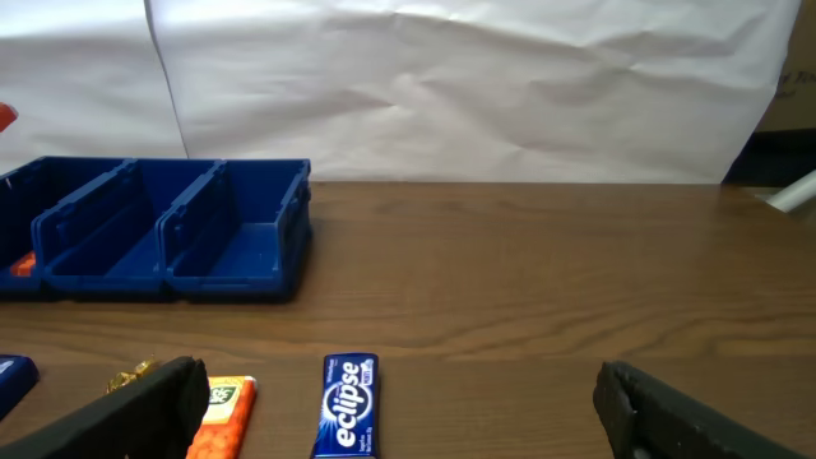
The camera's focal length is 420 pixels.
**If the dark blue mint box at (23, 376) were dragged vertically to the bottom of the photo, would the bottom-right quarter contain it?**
no

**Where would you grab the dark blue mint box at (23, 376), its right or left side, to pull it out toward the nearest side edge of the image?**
left

